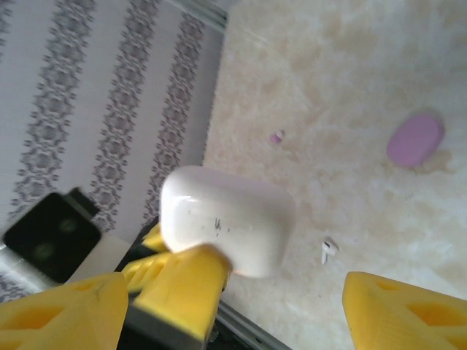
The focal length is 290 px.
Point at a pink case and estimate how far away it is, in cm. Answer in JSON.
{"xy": [414, 138], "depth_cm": 30.9}
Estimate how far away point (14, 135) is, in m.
0.561
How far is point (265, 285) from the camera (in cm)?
48.2
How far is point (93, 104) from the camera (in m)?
0.642
